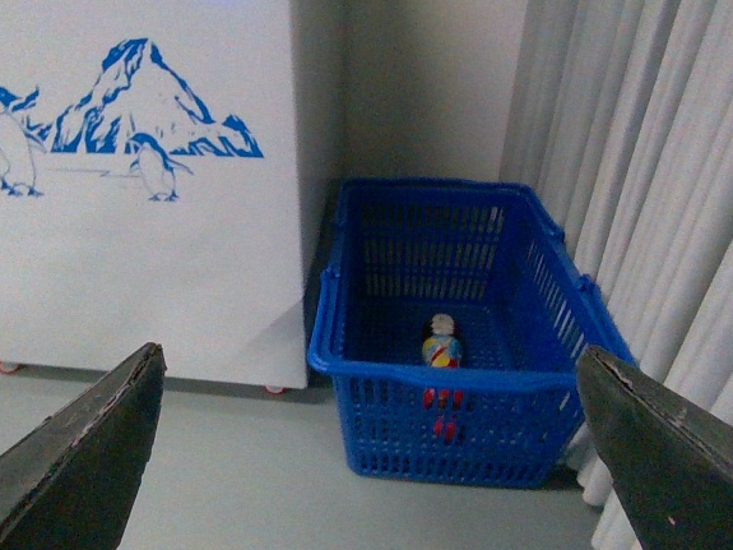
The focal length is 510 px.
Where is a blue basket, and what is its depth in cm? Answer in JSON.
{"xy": [529, 424], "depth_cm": 59.9}
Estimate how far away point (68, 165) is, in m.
0.59
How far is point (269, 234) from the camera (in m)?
0.62
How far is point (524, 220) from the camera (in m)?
0.82
